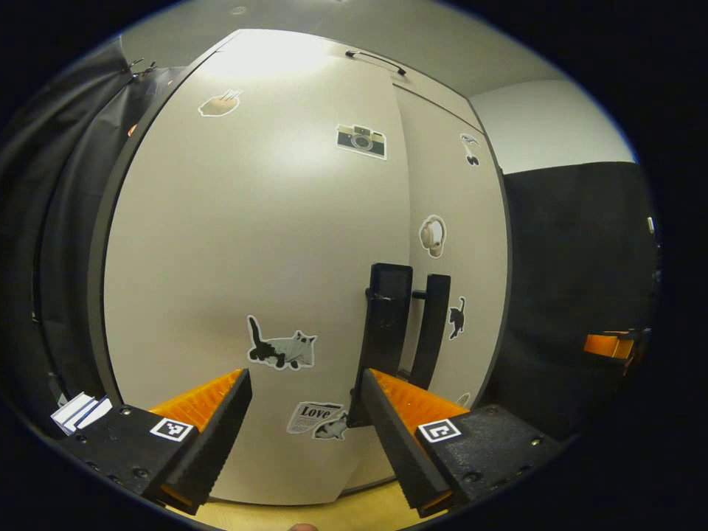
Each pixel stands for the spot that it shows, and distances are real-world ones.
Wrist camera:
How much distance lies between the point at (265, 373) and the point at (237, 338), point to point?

3.7cm.

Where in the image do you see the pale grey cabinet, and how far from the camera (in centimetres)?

(251, 243), 14.7cm

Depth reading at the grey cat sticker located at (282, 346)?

15.2cm.

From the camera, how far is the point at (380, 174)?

19.1cm.

